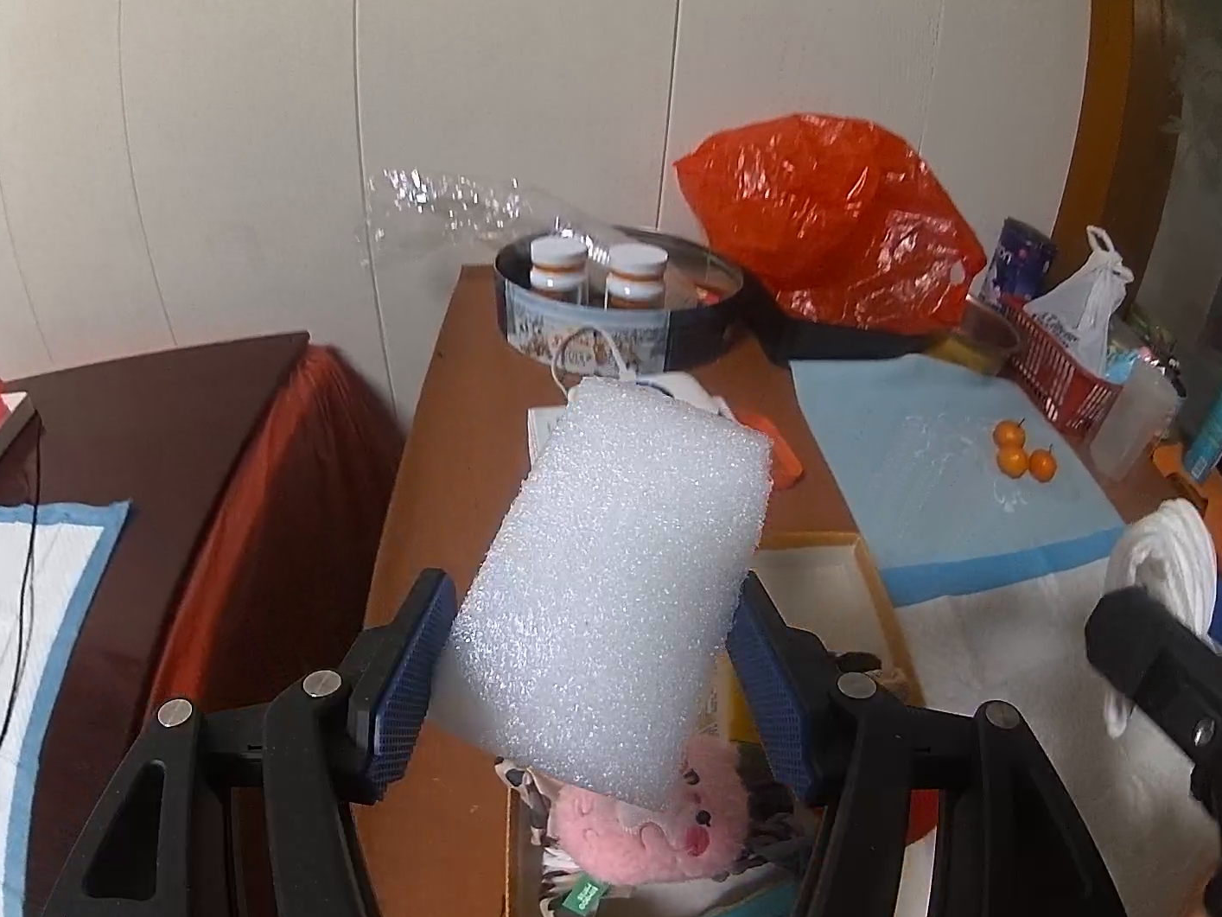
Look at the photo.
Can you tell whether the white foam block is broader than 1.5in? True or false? true
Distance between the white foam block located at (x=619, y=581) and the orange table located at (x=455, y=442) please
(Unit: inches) 13in
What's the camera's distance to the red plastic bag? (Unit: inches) 17in
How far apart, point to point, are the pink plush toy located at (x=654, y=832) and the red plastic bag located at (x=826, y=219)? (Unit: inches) 19in
